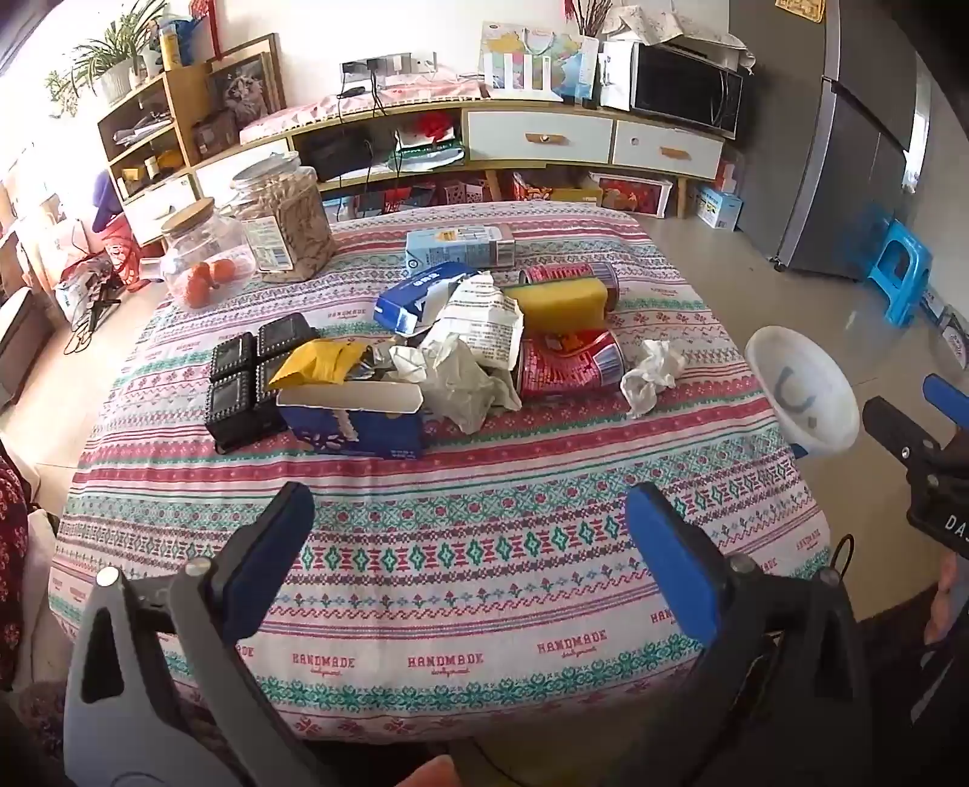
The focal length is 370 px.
Which side of the yellow sponge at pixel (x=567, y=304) needs a block so the yellow wrapper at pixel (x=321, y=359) can't slide sideways into it, right or left, from the camera's view?
Left
Moving sideways at a steady speed, the yellow wrapper would exit the picture quickest by heading which way, right or left?
Left
